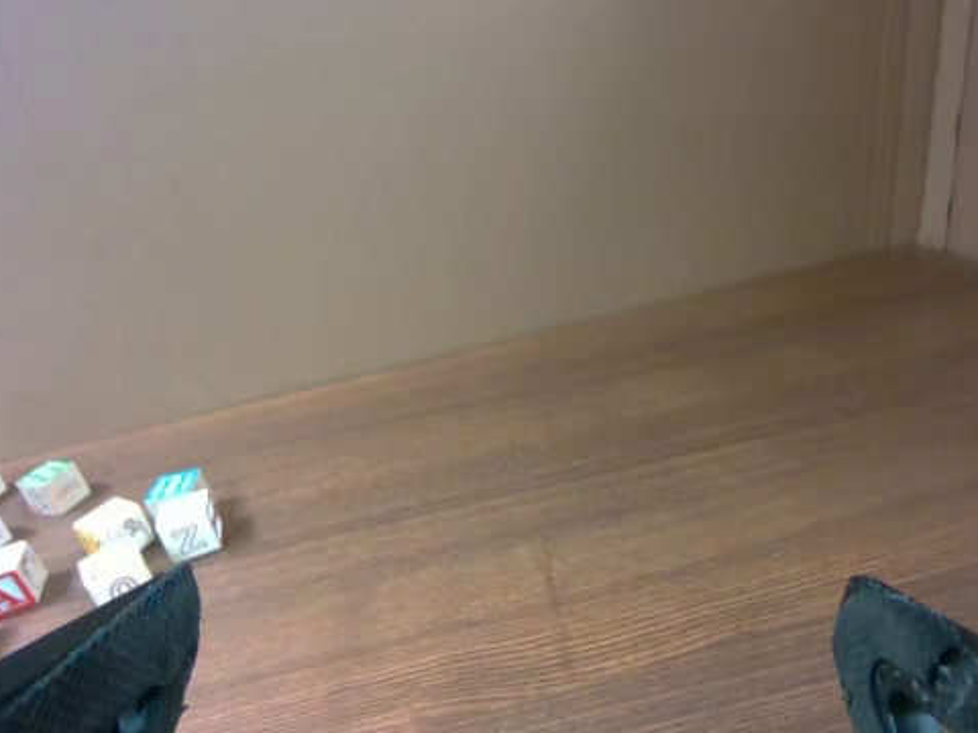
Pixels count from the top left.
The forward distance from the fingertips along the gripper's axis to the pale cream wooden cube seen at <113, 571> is 22 cm.
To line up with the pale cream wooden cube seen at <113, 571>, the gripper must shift left.
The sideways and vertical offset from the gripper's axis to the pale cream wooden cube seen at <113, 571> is 24 cm to the left and 19 cm down.
